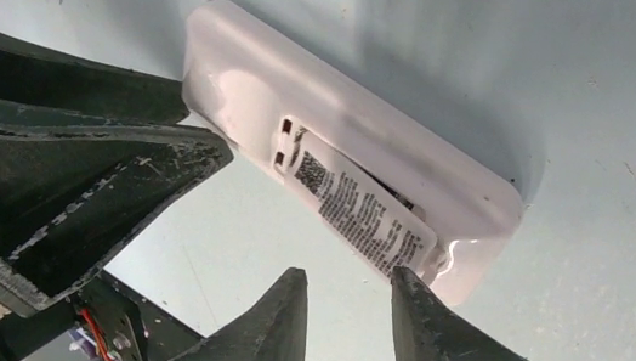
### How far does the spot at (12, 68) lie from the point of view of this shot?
It's 19.3 centimeters away.

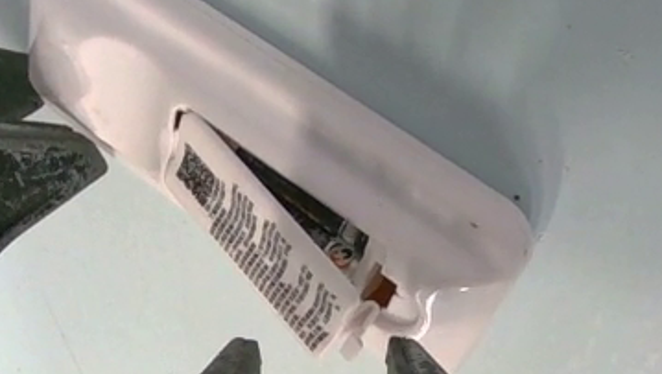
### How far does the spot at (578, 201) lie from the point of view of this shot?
It's 15.0 centimeters away.

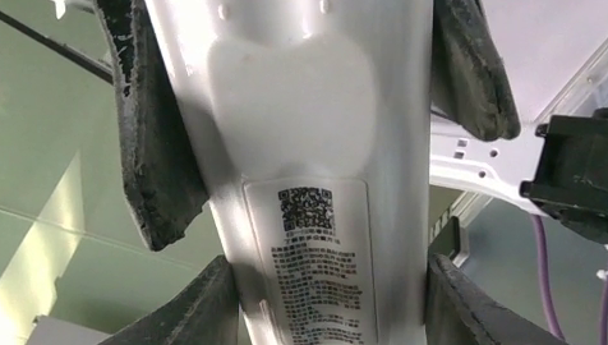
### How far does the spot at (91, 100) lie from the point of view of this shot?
It's 125.7 centimeters away.

